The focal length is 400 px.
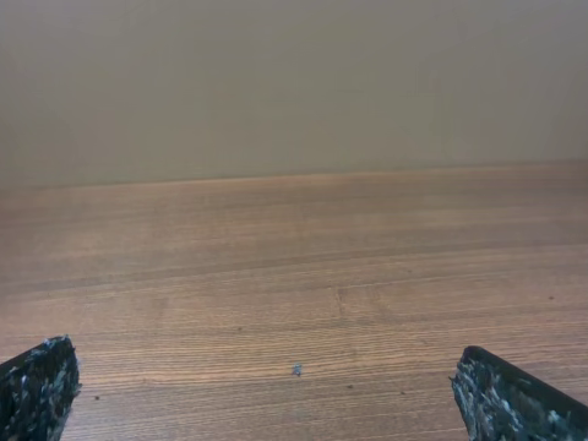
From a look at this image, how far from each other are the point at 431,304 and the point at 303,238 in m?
0.163

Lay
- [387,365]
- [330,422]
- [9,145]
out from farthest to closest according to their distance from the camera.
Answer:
[9,145] > [387,365] > [330,422]

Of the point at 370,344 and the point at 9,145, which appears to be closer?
the point at 370,344

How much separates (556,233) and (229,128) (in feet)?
1.472

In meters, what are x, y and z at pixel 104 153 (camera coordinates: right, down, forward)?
(-0.290, -0.102, 0.593)

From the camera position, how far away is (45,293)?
38.1 centimetres

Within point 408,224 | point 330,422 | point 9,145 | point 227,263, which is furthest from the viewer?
point 9,145

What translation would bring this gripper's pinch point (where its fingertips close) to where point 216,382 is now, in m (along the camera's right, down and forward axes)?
(-0.052, 0.088, 0.199)

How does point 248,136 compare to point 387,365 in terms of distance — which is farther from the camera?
point 248,136

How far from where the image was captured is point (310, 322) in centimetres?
35.0

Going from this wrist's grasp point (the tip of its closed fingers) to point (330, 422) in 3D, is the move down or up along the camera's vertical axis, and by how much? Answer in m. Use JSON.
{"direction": "down", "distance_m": 0.102}

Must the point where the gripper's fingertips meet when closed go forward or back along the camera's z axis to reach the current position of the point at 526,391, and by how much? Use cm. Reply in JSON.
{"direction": "back", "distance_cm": 2.1}

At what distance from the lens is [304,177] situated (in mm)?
625

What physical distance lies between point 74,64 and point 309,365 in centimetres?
50.5

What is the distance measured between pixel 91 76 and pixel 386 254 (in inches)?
18.22

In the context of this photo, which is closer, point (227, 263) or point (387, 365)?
point (387, 365)

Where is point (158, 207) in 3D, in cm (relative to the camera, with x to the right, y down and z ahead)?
(-18.7, -1.8, 53.8)

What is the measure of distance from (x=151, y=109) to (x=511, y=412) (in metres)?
0.586

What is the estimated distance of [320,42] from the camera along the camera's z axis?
549 mm

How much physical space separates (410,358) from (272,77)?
41.7 cm

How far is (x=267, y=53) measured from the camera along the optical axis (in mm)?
549

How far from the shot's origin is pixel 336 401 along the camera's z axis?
283 mm

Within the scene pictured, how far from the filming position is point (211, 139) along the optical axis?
599 millimetres

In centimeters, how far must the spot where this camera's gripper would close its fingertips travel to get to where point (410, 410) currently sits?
22.4

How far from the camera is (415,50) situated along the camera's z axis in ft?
1.859

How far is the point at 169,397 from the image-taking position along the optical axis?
28.3 cm

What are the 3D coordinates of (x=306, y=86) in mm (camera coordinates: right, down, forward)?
(18, -194, 576)
